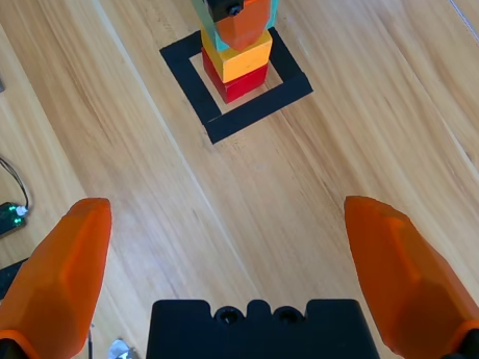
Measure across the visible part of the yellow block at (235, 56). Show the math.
True size ≈ 4.7 cm
Edge pixels: (208, 56), (268, 57)
Size in pixels = √((268 - 208)² + (57 - 56)²) = 60 px
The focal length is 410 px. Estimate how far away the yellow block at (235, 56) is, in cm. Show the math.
Distance = focal length · true size / size in pixels = 410 · 4.7 / 60 = 32.1 cm
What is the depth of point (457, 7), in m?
0.370
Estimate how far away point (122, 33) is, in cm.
37.7
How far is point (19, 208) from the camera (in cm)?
34.9
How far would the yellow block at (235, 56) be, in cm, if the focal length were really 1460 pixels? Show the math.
Distance = focal length · true size / size in pixels = 1460 · 4.7 / 60 = 114.4 cm
